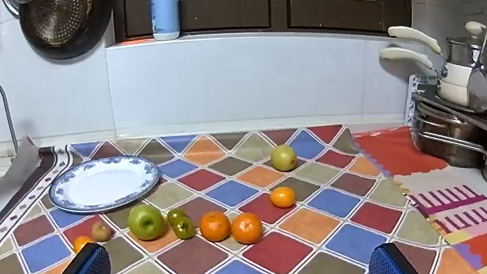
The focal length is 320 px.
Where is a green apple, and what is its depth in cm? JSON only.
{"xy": [146, 222], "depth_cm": 40.0}
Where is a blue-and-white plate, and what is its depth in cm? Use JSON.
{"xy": [108, 183], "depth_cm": 56.9}
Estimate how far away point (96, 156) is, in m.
0.656
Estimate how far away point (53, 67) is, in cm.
60.6
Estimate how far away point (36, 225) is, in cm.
43.5
